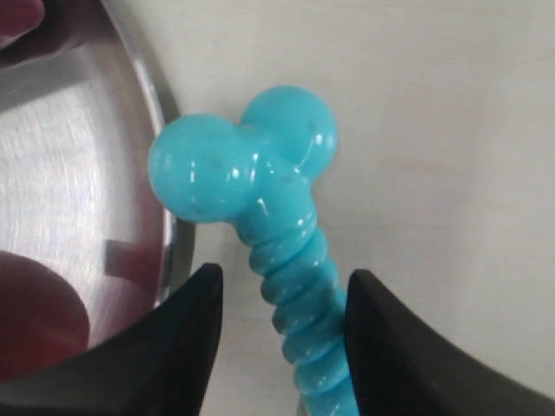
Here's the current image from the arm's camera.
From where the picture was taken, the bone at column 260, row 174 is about 0.120 meters away.
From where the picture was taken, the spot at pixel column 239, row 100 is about 0.152 meters away.
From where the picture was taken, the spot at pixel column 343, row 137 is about 0.156 meters away.
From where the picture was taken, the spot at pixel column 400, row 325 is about 0.088 meters away.
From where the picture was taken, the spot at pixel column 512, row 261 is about 0.165 meters away.
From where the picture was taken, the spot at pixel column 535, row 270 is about 0.165 meters away.
